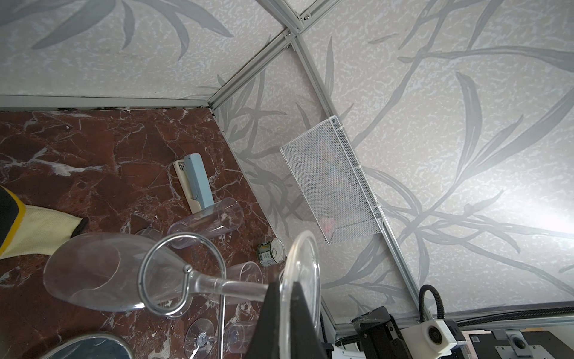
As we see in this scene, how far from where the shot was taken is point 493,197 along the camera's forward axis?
0.563 metres

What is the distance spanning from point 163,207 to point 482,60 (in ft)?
2.739

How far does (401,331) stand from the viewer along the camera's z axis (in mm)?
341

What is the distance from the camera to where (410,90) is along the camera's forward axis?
1.844 feet

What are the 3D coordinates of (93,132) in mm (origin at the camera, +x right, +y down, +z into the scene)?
(-383, -86, 399)

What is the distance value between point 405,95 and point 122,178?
2.385ft

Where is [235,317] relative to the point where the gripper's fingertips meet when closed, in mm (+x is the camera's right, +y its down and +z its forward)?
(-127, 278, 415)

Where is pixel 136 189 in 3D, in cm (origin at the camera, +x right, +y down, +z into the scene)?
(-31.8, 2.2, 42.6)

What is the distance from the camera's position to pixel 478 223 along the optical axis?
1.947ft

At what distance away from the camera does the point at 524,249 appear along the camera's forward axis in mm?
572

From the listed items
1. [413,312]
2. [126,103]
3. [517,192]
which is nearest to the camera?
[126,103]

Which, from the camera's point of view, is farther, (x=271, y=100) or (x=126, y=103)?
(x=271, y=100)

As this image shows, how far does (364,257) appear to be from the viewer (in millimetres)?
754

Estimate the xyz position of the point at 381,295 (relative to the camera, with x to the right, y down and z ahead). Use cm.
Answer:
(37.0, 41.9, 77.5)

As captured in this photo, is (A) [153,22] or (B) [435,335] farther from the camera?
(A) [153,22]

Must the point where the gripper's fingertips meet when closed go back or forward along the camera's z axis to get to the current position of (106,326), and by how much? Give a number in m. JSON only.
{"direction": "forward", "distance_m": 0.225}

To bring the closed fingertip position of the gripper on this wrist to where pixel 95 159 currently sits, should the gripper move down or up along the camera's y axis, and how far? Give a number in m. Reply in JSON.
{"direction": "up", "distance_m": 0.087}

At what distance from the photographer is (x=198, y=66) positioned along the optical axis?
21.79 inches

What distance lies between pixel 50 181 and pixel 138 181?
127mm

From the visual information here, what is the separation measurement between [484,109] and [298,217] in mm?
626

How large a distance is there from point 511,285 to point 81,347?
1028 millimetres

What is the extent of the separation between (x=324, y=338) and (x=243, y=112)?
894mm

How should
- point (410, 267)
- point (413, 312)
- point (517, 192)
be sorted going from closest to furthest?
point (517, 192)
point (410, 267)
point (413, 312)

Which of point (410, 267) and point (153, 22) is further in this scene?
point (410, 267)

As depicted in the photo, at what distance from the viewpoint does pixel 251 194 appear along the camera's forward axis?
74.2 centimetres

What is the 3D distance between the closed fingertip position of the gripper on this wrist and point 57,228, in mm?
405

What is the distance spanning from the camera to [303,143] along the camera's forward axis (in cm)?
61.3
